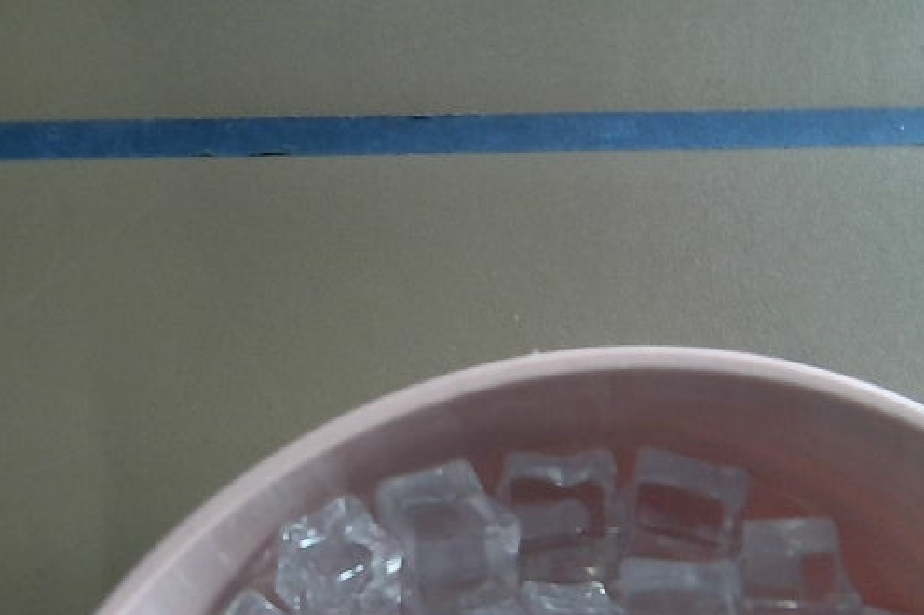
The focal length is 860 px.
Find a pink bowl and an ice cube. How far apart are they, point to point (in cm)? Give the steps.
Pink bowl: pixel (921, 494), depth: about 14.6 cm
Ice cube: pixel (561, 496), depth: about 18.1 cm
Gap in the image plane: about 5.6 cm
Depth gap = 18.1 - 14.6 = 3.5 cm
Total distance = sqrt(gap in the image plane^2 + depth gap^2) = sqrt(5.6^2 + 3.5^2) = 6.6 cm
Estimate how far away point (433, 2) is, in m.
0.225
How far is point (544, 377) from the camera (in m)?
0.127
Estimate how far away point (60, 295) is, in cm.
22.3
